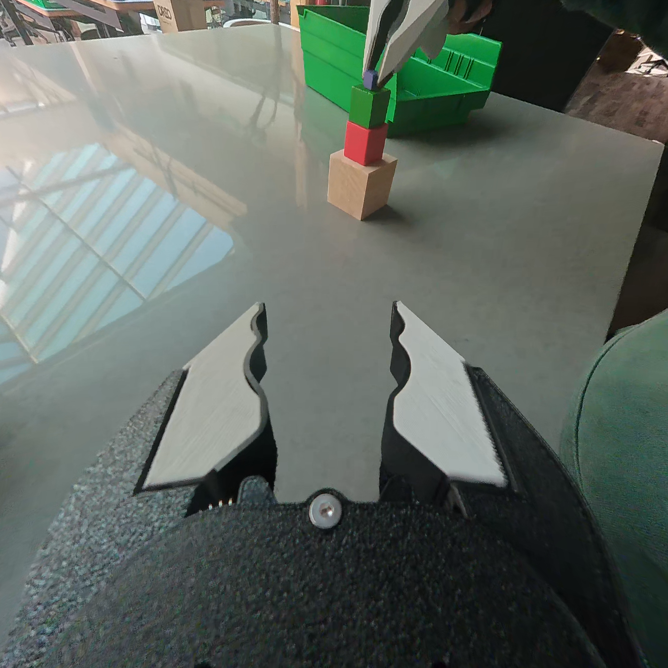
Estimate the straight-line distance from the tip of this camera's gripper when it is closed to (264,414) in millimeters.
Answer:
87

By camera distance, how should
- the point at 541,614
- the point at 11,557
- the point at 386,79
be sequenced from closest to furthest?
the point at 541,614 < the point at 11,557 < the point at 386,79

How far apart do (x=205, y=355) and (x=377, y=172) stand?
263 mm

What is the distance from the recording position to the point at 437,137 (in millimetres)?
460

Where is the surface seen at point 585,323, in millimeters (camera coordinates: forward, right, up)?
(248, 222, 9)

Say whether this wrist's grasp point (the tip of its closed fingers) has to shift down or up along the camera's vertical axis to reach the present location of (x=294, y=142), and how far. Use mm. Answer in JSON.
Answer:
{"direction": "up", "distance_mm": 265}

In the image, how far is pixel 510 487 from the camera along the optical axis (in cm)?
6.0

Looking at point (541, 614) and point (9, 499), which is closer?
point (541, 614)

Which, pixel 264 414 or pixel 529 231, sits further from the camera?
pixel 529 231

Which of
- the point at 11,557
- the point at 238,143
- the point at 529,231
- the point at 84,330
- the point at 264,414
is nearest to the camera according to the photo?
the point at 264,414

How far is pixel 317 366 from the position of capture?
8.00 inches

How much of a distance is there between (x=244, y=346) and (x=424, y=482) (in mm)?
71

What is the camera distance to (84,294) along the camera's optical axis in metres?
0.22

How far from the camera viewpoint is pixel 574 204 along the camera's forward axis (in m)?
0.37

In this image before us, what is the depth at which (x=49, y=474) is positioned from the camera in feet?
0.50

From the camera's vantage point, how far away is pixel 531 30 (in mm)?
2186

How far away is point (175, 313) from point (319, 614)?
0.734 ft

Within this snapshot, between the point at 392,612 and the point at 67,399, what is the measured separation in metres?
0.22

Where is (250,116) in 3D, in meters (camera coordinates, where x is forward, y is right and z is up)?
(0.450, -0.134, 0.349)

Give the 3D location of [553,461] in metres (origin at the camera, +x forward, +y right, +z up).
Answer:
(0.065, 0.051, -0.030)

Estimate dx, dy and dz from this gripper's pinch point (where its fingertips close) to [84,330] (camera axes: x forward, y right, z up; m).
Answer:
(0.052, -0.182, -0.012)

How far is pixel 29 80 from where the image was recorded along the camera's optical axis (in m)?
0.46

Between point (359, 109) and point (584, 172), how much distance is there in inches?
15.85

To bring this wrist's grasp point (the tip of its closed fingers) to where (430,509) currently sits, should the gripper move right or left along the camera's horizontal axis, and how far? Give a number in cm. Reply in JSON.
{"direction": "right", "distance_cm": 1.8}

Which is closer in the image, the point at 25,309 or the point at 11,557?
the point at 11,557

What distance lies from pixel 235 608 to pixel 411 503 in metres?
0.03

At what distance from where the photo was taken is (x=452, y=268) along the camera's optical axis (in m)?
0.28
